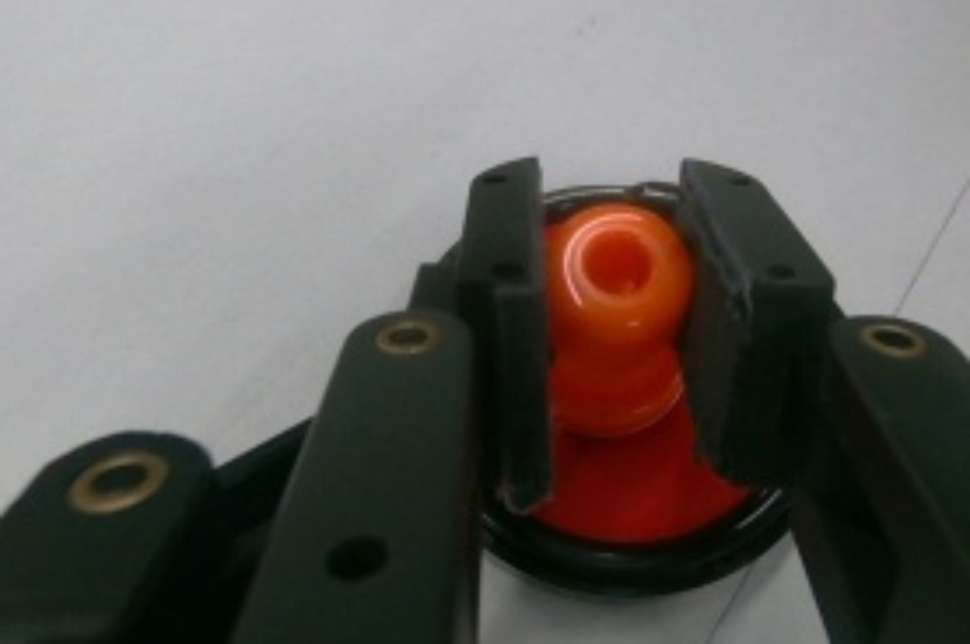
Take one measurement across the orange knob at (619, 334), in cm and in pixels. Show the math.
Physical size ≈ 3.0 cm
Opposite edges: (619, 204), (619, 432)
Size in the image = 432 − 204 = 228 px
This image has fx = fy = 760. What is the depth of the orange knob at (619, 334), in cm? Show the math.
Depth = focal length × physical size ÷ size in the image = 760 × 3.0 ÷ 228 = 10.0 cm
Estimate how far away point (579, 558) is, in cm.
10.1
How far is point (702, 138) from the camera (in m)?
0.155
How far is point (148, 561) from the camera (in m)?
0.050
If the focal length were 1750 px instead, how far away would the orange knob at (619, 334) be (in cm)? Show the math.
Depth = focal length × physical size ÷ size in the image = 1750 × 3.0 ÷ 228 = 23.0 cm
